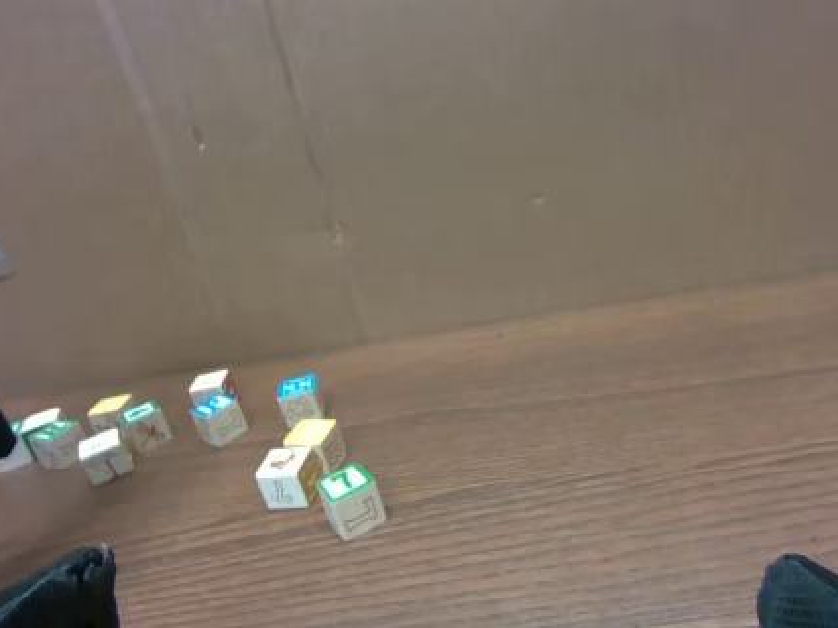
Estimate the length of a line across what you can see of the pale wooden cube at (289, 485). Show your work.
True size ≈ 4.0 cm
Edge pixels: (289, 447), (289, 508)
Size in the image = 508 - 447 = 61 px
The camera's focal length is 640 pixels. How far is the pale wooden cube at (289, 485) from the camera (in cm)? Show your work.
Distance = focal length * true size / size in the image = 640 * 4.0 / 61 = 42.0 cm
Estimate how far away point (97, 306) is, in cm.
66.2
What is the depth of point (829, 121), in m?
0.54
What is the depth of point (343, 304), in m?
0.64
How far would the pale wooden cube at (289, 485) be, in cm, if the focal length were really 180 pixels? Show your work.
Distance = focal length * true size / size in the image = 180 * 4.0 / 61 = 11.8 cm
